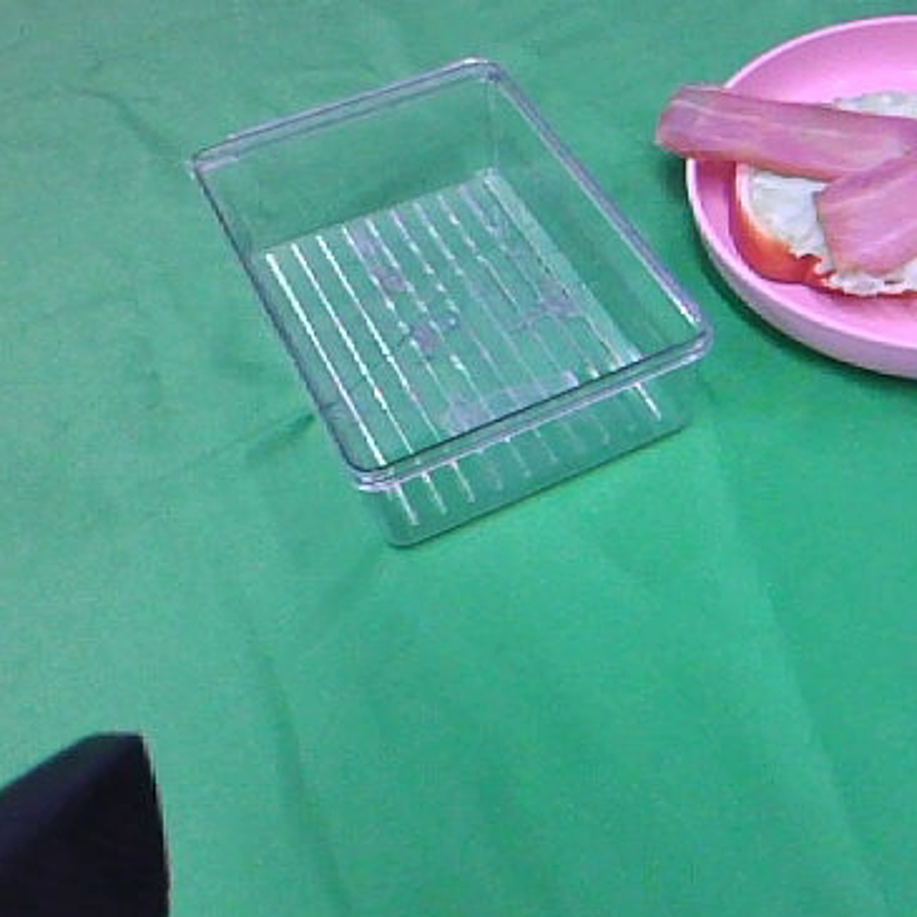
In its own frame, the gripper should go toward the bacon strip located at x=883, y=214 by 100 millimetres to the right and 1 millimetre up.
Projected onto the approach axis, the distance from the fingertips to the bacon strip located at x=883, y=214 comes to 379 millimetres.
